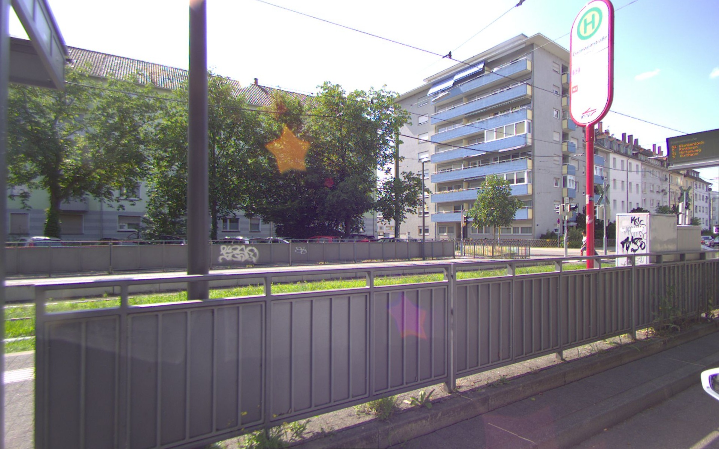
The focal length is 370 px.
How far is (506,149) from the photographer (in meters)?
44.5

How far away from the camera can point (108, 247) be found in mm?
11149

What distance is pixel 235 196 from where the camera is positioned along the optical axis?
76.1 ft

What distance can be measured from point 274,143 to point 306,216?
6324mm

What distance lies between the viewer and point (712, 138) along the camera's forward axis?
836 cm

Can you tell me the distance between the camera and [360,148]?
26073 millimetres

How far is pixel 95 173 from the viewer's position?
24.1 m

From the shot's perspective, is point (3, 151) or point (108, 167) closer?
point (3, 151)

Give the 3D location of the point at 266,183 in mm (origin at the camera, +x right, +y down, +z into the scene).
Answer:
(-7625, -3356, 29390)

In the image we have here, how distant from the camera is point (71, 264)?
10724mm

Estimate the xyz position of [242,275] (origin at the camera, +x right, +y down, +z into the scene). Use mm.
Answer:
(-3498, 1367, 10785)

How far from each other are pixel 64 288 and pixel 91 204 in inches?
1116

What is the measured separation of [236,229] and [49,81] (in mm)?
36554

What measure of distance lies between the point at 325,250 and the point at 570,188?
41792mm

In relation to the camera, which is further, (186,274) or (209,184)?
(209,184)

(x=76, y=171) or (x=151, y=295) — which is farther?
(x=76, y=171)

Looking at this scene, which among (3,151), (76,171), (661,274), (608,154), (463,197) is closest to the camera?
(661,274)

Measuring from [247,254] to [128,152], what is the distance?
12009 mm

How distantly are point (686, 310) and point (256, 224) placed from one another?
37.3m

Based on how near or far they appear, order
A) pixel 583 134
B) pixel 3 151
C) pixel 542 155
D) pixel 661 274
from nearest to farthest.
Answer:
pixel 583 134, pixel 661 274, pixel 3 151, pixel 542 155

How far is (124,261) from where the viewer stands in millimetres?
11392

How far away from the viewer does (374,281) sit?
10602mm

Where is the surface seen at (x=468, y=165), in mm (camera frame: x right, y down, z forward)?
(13668, -7601, 47388)
